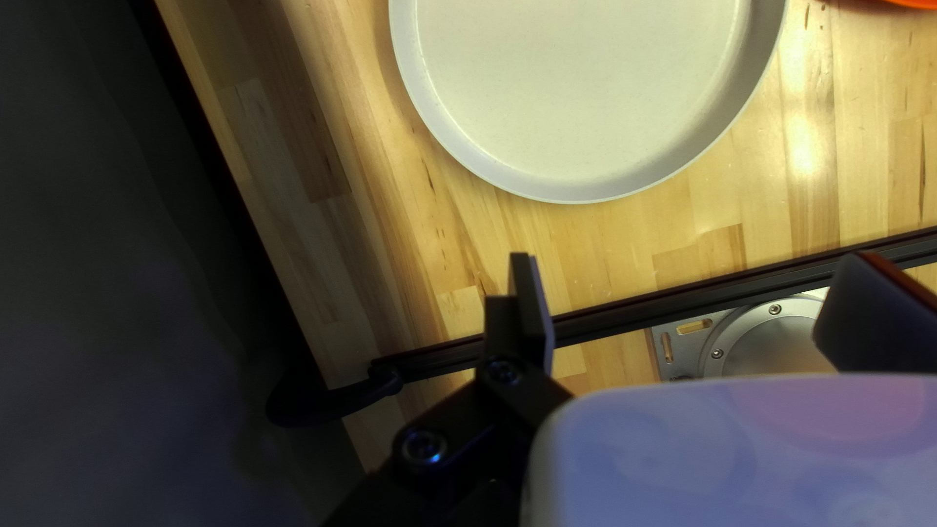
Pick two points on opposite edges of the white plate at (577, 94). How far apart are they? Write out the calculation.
Actual size ≈ 22.4 cm
Edge pixels: (413, 101), (746, 101)
Size in pixels = 746 − 413 = 333 px
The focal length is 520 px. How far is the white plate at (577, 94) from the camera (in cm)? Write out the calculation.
Distance from the camera = focal length × actual size / size in pixels = 520 × 22.4 / 333 = 35.0 cm
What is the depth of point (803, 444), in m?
0.07
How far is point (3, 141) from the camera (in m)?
0.33
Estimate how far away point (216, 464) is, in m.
0.41
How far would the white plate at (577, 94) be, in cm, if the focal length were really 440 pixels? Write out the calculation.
Distance from the camera = focal length × actual size / size in pixels = 440 × 22.4 / 333 = 29.6 cm
